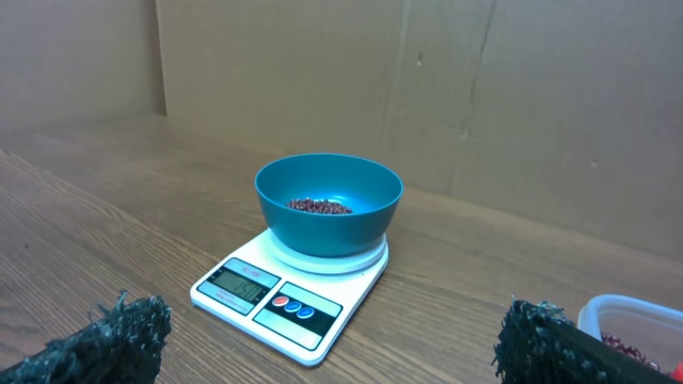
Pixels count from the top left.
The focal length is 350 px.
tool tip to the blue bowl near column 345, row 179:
0.38 m
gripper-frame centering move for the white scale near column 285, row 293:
0.05 m left, then 0.16 m down
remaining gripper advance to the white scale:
0.20 m
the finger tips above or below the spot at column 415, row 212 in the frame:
below
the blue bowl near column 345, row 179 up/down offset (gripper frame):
0.11 m down
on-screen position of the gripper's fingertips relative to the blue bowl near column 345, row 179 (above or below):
below
